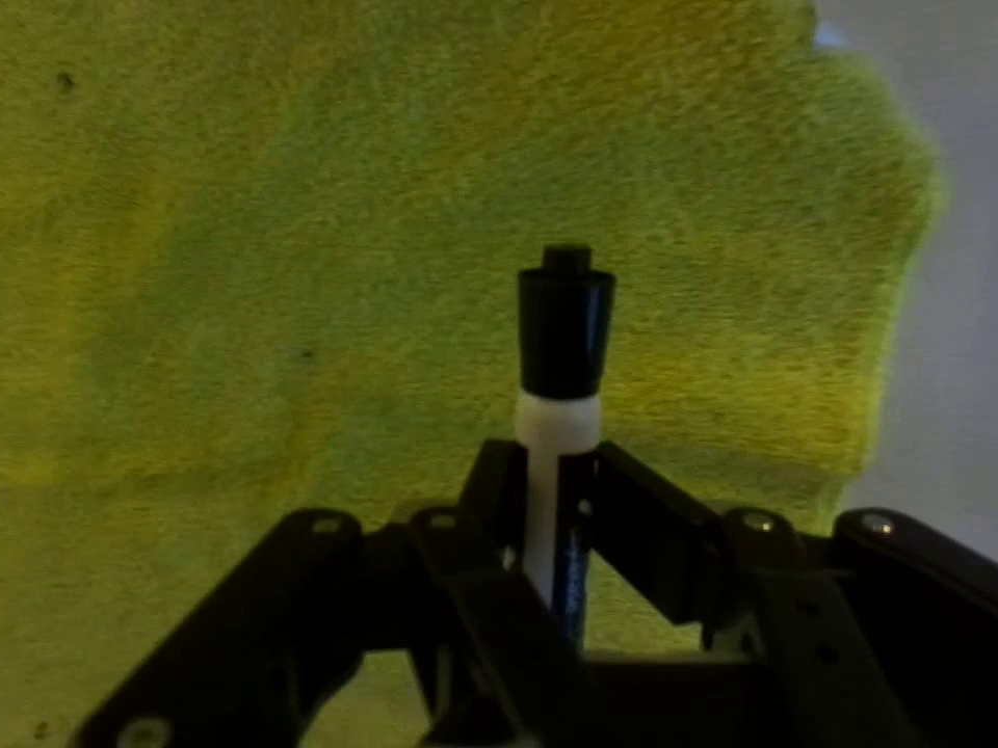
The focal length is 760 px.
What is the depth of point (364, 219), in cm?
22.5
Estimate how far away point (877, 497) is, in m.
0.22
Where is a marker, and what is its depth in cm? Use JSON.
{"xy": [567, 292], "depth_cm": 14.1}
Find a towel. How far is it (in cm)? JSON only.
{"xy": [229, 195], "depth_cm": 23.2}
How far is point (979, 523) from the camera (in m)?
0.22
